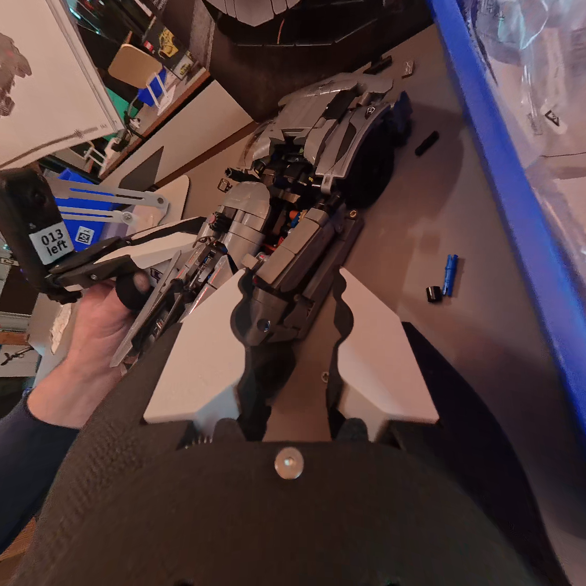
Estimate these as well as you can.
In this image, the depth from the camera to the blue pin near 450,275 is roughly 0.14 metres.
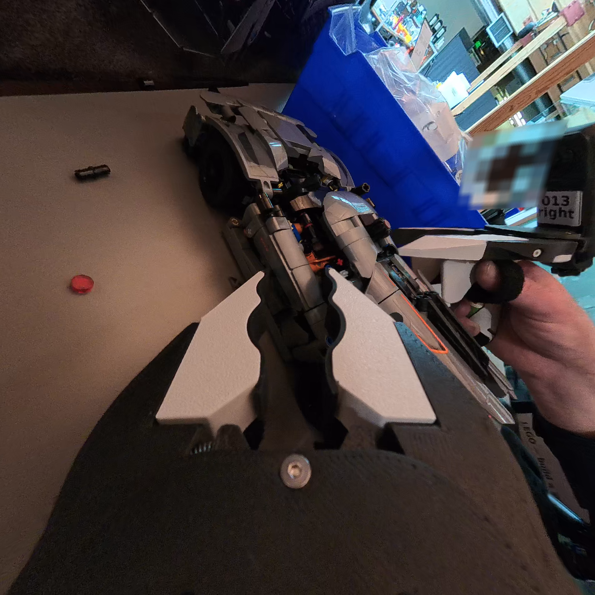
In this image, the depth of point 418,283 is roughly 0.17 metres.
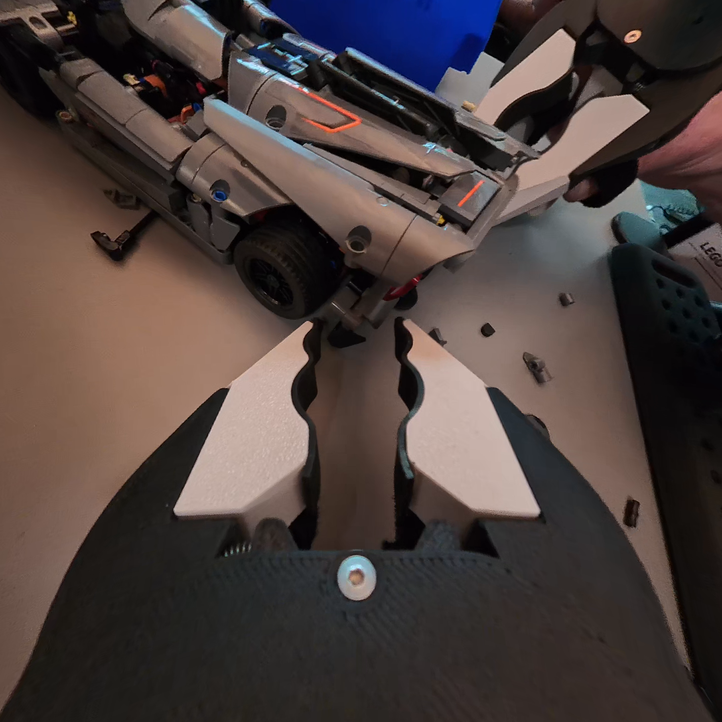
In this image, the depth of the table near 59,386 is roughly 0.13 metres.
